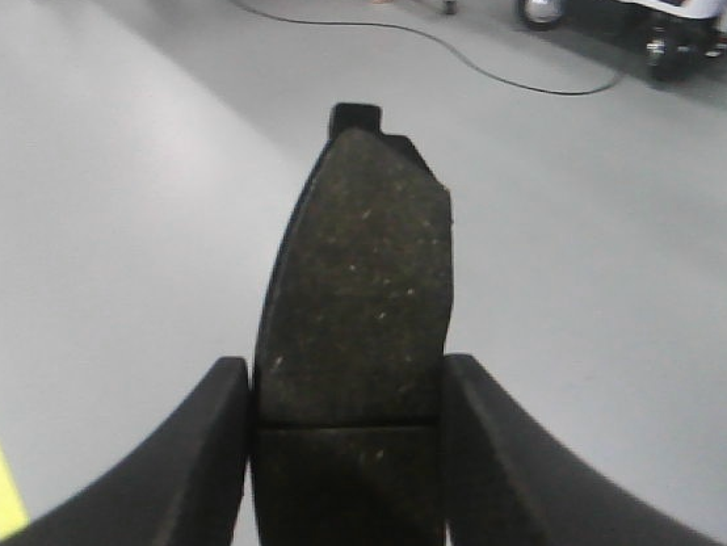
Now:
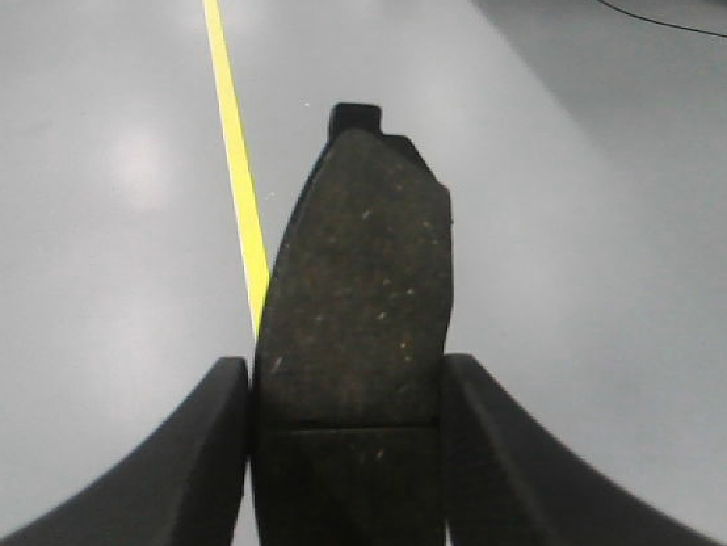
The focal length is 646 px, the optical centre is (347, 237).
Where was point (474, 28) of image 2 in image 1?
[142, 58]
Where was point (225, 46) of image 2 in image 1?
out of view
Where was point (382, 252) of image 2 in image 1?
moved
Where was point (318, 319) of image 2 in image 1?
moved
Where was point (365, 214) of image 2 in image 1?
moved
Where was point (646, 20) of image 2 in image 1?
[296, 22]
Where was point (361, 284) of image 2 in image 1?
moved
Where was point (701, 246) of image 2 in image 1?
hidden
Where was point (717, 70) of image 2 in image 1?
[360, 53]
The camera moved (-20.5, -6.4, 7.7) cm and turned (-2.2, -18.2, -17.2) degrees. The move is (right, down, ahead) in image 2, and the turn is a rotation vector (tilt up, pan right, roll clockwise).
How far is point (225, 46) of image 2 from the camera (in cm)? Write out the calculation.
Same point in image 1: out of view, so can't triangulate
Estimated depth: about 239.1 cm
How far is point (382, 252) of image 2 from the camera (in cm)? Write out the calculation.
Same point in image 1: it moved, so can't triangulate
Estimated depth: about 13.9 cm
